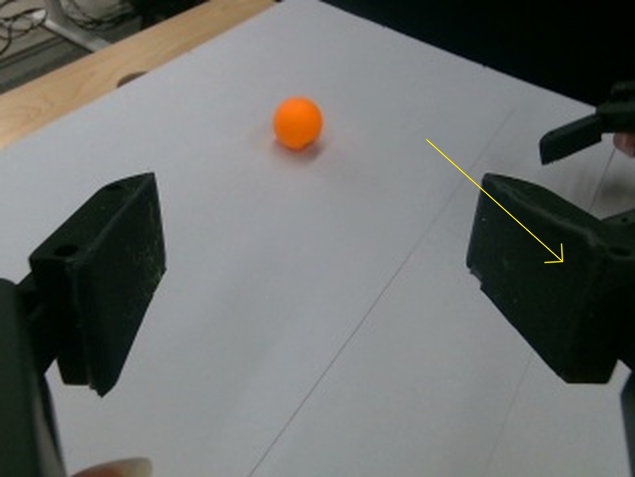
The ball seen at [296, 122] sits 333 millimeters from the camera.
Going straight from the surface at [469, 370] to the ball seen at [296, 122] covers 211 millimeters.
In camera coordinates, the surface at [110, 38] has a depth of 1735 millimeters.
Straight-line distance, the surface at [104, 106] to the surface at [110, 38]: 1684 millimeters.
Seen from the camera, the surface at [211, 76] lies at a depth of 415 millimeters.
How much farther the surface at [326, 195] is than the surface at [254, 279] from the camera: 55 millimeters.
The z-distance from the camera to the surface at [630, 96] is 318 millimeters.
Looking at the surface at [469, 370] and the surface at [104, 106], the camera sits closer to the surface at [469, 370].
